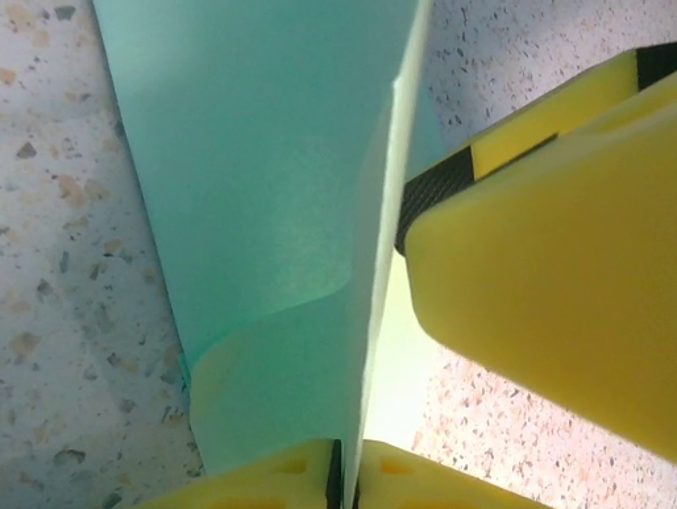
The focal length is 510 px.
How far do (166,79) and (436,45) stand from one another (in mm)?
97

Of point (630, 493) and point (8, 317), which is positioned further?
point (630, 493)

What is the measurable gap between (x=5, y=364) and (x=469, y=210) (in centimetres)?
7.2

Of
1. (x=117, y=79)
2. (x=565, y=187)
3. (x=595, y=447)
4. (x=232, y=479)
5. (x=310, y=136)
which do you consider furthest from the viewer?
(x=595, y=447)

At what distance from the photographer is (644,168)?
0.041 metres

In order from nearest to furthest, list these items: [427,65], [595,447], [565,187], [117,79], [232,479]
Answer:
[565,187] < [232,479] < [117,79] < [427,65] < [595,447]

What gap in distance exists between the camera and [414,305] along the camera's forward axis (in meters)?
0.064

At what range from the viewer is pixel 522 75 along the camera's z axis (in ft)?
0.659

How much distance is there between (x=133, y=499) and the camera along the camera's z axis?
86 millimetres

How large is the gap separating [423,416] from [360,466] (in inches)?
2.52

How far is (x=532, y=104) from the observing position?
0.115 meters

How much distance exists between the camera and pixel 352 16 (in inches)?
5.44

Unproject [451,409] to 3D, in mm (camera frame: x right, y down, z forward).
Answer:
(32, 44, 145)

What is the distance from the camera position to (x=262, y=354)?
106 mm

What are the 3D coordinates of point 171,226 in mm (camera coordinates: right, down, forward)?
(-31, -5, 97)

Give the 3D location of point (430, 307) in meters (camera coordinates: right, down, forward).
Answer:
(0.011, 0.006, 0.062)

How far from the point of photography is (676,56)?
10.9cm

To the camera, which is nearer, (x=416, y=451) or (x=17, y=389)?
(x=17, y=389)

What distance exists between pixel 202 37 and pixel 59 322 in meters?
0.063

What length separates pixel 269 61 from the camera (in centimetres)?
11.8

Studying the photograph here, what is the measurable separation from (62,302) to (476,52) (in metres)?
0.155

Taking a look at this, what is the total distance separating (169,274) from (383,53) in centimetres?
8.9

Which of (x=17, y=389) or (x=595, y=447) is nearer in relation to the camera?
(x=17, y=389)
